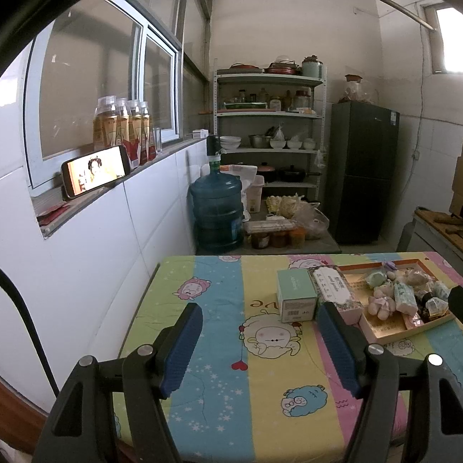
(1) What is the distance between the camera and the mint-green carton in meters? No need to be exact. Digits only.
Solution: 0.39
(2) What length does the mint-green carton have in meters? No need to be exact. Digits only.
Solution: 0.11
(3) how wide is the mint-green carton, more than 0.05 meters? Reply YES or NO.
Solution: YES
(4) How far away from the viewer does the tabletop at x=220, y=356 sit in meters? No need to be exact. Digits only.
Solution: 0.35
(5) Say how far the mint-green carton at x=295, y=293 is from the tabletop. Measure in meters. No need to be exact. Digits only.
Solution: 0.18
